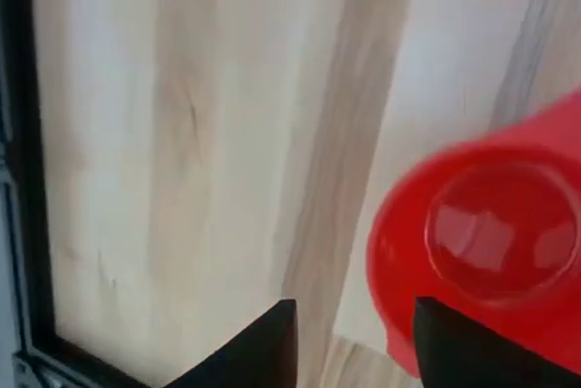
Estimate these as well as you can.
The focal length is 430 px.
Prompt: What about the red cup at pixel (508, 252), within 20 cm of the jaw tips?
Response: Yes

